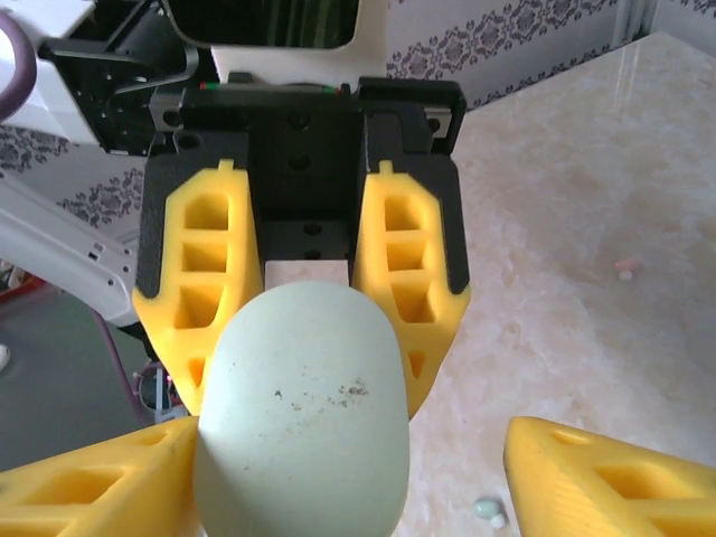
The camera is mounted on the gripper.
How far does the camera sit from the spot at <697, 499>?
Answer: 2.4 in
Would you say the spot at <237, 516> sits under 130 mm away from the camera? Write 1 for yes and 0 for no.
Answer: 1
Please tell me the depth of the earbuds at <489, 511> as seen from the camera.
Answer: 14.5 in
